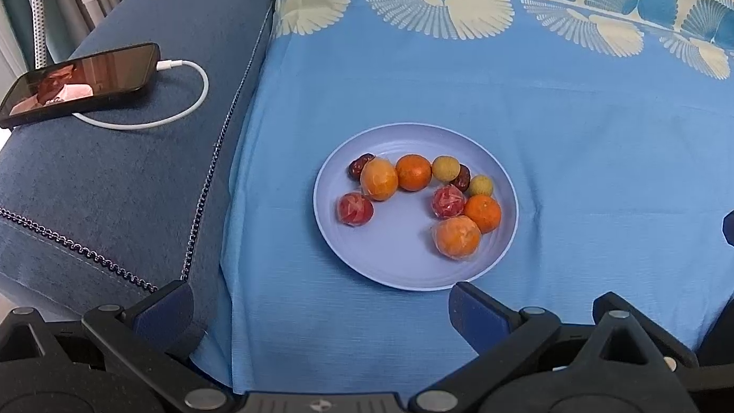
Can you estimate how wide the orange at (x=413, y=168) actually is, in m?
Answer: 0.034
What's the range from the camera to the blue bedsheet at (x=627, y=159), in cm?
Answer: 39.3
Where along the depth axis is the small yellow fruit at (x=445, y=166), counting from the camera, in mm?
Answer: 371
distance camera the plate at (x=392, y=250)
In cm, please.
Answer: 35.5
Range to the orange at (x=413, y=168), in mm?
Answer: 377
